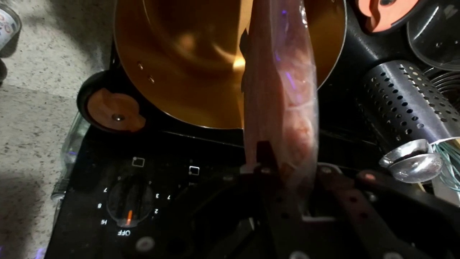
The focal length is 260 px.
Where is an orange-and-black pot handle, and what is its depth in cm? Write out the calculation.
Pixel: (113, 110)
Edges: (90, 76), (125, 133)
Span in the image = √((125 − 90)² + (133 − 76)²) = 67 px
Physical span ≈ 6.9 cm
Depth = focal length × physical span / span in the image = 260 × 6.9 / 67 = 26.8 cm
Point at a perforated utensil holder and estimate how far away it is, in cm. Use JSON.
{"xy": [409, 104], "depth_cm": 39.5}
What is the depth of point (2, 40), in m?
0.357
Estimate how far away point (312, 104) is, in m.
0.127
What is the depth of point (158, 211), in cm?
31.4
